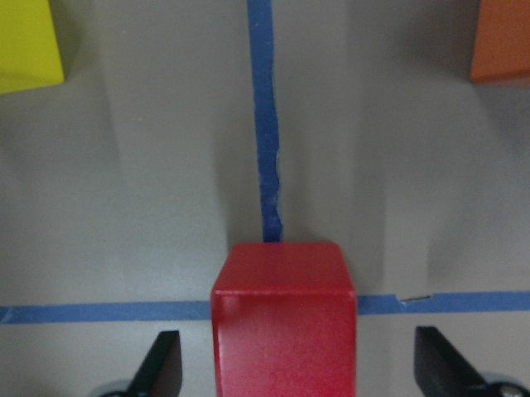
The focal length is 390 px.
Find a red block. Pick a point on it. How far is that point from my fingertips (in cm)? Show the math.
Where the fingertips would meet: pixel (295, 337), depth ≈ 16.0 cm
Red block: pixel (283, 318), depth ≈ 13.0 cm
Forward = object depth - fingertip depth = 13.0 - 16.0 = -3.0 cm
Right of the fingertips ≈ -0.6 cm
Down from the fingertips ≈ -1.7 cm
Total distance = √(forward² + right² + down²) = √((-3.0)² + (-0.6)² + (-1.7)²) = 3.5 cm
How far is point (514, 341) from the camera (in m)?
0.177
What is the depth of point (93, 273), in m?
0.186
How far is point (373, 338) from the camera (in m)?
0.182
